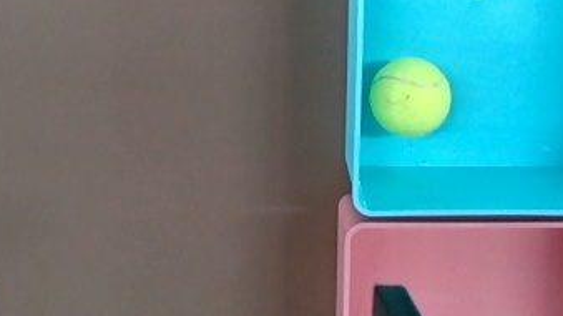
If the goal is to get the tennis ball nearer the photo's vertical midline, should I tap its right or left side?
Right.
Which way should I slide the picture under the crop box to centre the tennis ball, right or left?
Left.
